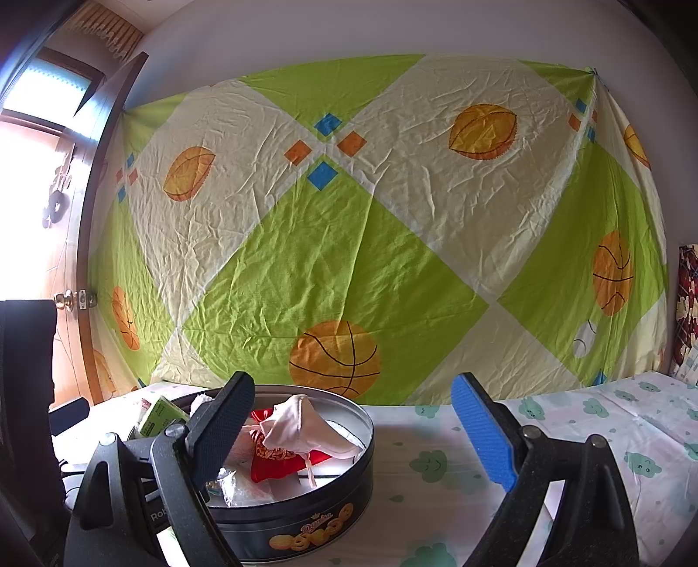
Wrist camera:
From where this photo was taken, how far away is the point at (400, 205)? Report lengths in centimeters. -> 37.3 cm
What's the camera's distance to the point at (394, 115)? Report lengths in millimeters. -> 365 mm
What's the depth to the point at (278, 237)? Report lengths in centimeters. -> 40.2 cm
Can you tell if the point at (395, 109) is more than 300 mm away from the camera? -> yes
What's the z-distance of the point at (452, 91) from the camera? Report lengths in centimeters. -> 34.6 cm
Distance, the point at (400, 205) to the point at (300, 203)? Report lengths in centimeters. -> 15.3 cm
